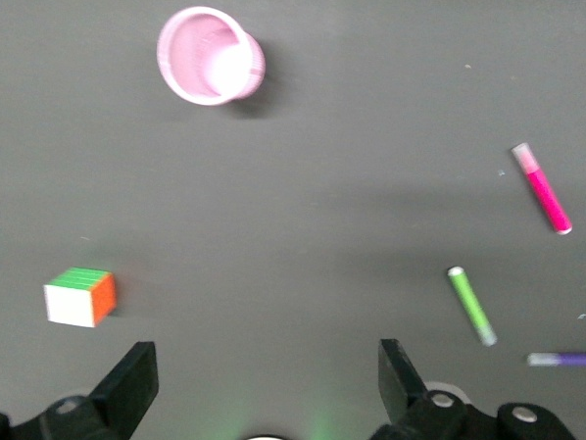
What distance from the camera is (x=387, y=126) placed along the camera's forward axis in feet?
1.537

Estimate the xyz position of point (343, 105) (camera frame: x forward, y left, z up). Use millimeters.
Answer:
(466, -62, 140)

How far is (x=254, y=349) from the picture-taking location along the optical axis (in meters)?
0.593

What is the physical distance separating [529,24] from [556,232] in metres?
0.256

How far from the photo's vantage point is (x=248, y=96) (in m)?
0.472

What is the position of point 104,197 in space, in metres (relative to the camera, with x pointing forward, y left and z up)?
(0.536, 0.268, 0.032)

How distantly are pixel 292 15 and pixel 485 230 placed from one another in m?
0.362

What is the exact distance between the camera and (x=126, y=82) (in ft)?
1.585

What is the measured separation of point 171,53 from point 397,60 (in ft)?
0.831

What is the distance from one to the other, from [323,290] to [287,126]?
235mm

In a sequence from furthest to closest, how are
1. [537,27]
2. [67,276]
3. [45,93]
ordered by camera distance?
[67,276]
[45,93]
[537,27]

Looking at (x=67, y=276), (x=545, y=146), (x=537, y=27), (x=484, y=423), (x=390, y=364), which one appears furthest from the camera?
(x=67, y=276)

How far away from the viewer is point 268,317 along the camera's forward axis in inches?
22.53

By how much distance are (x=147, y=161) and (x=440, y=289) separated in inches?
17.36

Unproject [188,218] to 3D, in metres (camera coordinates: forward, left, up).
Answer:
(0.533, 0.147, 0.003)

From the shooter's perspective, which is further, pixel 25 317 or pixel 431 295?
pixel 25 317

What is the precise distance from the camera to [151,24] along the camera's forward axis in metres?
0.459

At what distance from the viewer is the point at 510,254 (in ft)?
1.653

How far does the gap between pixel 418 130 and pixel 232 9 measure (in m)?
0.265

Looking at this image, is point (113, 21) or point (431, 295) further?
point (431, 295)

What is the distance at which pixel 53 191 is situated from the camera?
0.541 metres

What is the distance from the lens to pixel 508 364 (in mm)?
556

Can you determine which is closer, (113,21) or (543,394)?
(113,21)
